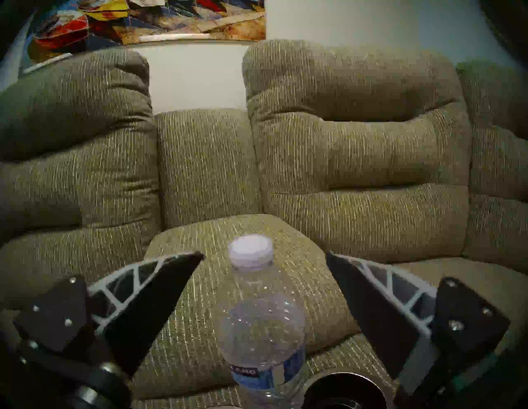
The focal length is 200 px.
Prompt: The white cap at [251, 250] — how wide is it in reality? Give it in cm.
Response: 2.8 cm

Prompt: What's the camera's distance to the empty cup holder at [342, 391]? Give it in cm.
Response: 18.6 cm

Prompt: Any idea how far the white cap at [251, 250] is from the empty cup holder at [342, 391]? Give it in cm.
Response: 22.5 cm

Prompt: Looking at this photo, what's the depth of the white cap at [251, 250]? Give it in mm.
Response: 119 mm

